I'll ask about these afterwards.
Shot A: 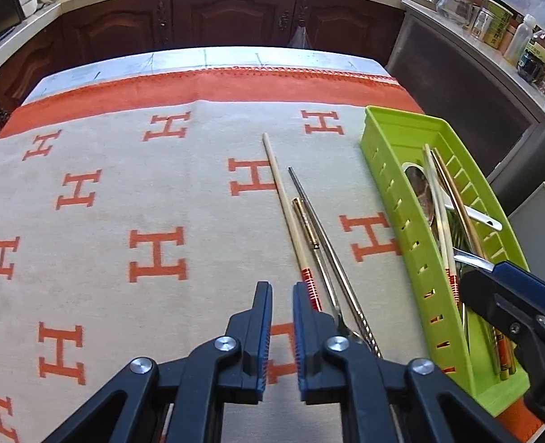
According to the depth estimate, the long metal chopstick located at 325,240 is 9 inches from the camera.
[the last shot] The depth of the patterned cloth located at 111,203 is 8 inches.
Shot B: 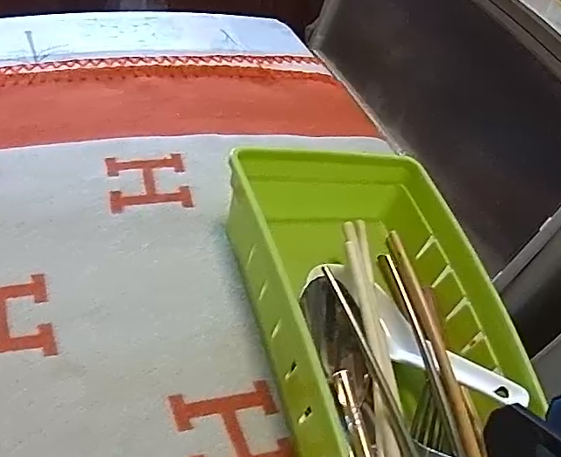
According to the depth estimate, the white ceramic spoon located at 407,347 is 10 inches from the camera.
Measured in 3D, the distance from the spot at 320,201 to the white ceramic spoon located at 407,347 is 4 inches.
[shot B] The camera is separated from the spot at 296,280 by 11 inches.
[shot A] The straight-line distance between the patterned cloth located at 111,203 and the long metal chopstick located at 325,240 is 7 inches.
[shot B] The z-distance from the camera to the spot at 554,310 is 25 inches.
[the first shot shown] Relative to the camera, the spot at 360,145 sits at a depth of 11 inches.
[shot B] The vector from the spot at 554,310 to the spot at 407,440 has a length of 21 inches.
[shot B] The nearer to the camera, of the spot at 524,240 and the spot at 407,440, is the spot at 407,440.
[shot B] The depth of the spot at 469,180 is 28 inches.
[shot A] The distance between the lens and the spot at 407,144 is 12 inches.
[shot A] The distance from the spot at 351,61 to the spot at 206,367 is 21 inches.
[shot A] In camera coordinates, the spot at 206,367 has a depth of 3 inches.
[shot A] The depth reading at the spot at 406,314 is 7 inches.
